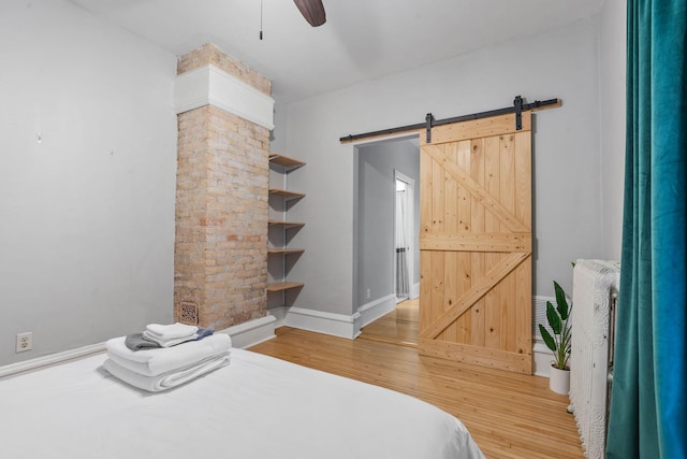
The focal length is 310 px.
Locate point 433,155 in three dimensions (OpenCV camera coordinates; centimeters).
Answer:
(93, -77, 325)

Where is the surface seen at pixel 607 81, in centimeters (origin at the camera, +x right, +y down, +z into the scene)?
(202, -114, 240)

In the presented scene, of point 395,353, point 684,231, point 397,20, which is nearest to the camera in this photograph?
point 684,231

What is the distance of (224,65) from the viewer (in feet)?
10.4

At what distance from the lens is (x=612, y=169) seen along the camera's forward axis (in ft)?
7.51

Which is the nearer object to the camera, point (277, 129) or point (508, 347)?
point (508, 347)

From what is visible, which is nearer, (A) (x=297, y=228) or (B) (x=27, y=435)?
(B) (x=27, y=435)

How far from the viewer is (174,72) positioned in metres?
3.22

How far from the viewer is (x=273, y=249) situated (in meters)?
3.86

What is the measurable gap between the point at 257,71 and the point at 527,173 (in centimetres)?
302

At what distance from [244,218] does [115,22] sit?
6.69 ft

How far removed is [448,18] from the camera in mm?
2688

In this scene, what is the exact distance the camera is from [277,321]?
4141 millimetres

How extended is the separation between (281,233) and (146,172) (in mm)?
1752

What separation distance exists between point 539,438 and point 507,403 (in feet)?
1.32

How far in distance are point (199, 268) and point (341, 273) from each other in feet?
5.35

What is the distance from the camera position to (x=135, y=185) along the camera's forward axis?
288cm

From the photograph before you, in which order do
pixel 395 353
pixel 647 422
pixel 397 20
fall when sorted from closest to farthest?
1. pixel 647 422
2. pixel 397 20
3. pixel 395 353

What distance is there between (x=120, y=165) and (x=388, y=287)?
382cm

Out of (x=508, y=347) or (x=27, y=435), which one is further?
(x=508, y=347)

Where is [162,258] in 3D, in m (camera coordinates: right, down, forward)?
(-1.78, 0.29, 3.08)

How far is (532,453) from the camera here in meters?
1.71

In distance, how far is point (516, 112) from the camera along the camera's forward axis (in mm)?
2848
